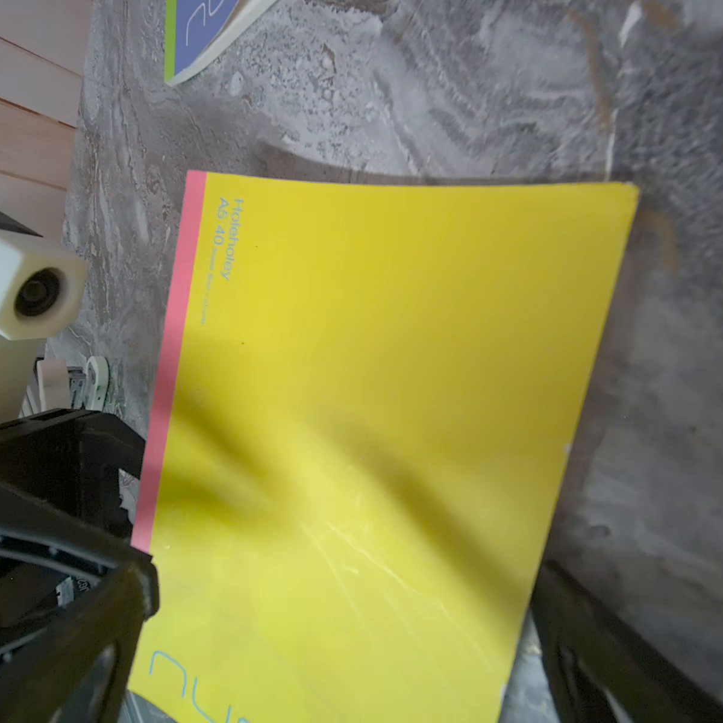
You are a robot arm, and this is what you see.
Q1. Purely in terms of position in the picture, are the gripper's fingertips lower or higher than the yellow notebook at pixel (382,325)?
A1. lower

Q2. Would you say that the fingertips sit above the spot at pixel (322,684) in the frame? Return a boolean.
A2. true

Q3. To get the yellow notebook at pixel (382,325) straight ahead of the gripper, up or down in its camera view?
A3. up

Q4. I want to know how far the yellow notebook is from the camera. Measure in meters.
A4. 0.118

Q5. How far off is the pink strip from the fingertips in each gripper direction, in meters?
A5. 0.064 left; 0.045 up; 0.097 forward

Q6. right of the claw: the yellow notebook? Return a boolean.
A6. true

